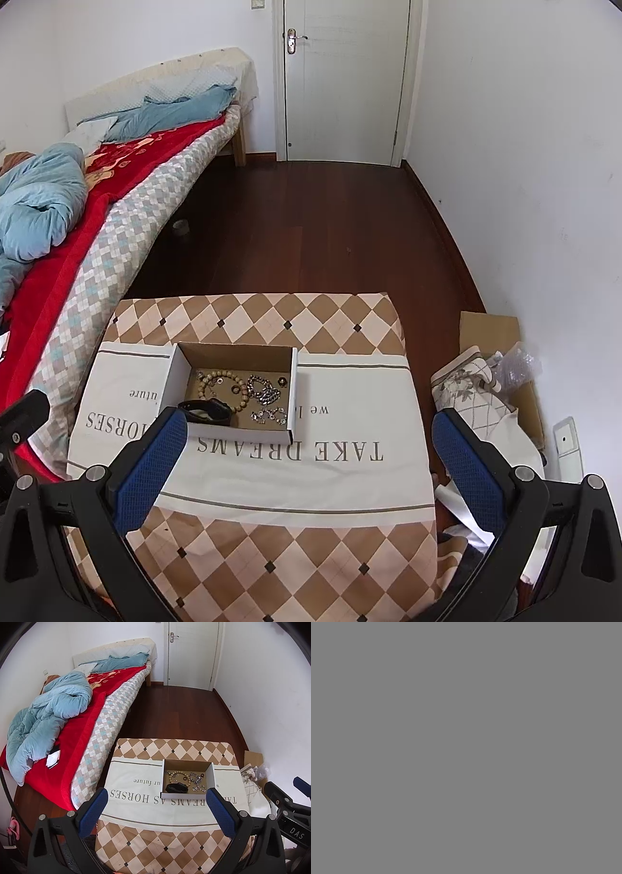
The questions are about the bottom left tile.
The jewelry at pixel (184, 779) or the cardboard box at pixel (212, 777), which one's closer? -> cardboard box
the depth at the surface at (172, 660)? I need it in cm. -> 153.5
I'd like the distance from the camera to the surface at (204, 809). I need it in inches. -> 14.3
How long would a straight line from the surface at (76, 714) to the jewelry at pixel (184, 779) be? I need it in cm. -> 69.6
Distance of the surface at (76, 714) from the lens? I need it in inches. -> 22.9
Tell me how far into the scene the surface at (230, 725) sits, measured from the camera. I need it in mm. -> 1307
